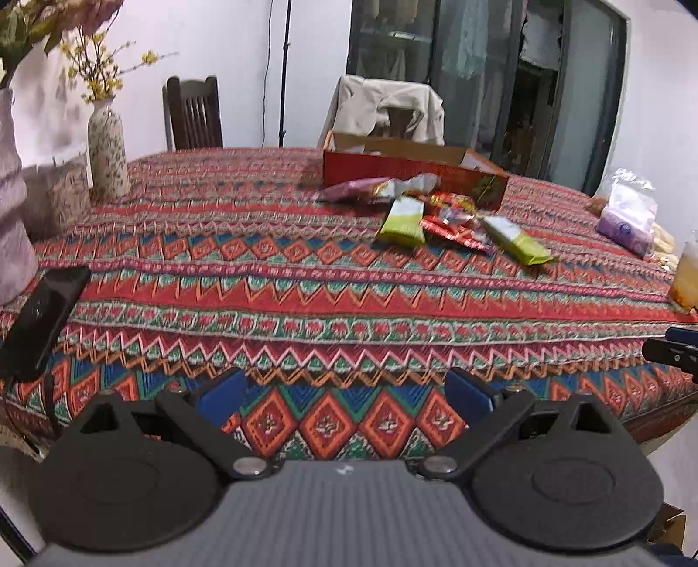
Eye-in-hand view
**Assess if the point at x=540, y=62 is at a larger distance from the camera than the table at x=306, y=284. Yes or no?**
Yes

**Assess if the point at x=319, y=302 is at a larger distance from the camera than the point at x=453, y=175. Yes or no?**
No

**Assess if the point at x=259, y=33 is at a larger distance from the camera than the point at x=517, y=406. Yes or no?**
Yes

**Assess if the point at x=120, y=338 is at a larger distance from the camera than the point at x=218, y=159. Yes or no?**
No

**Give the 3D distance separating the point at x=517, y=406 and the table at x=306, y=284. In centimetres, please. Number only.**
23.9

